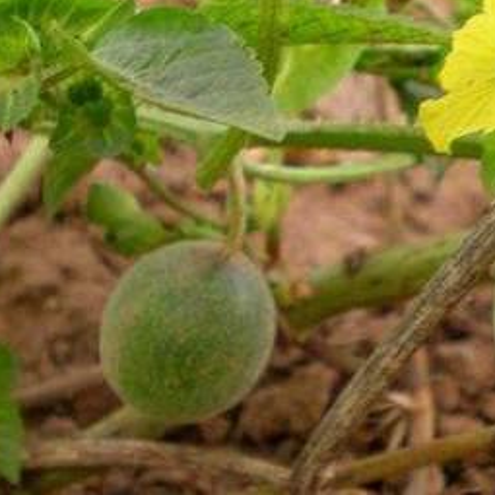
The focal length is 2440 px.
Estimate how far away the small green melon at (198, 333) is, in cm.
35.3
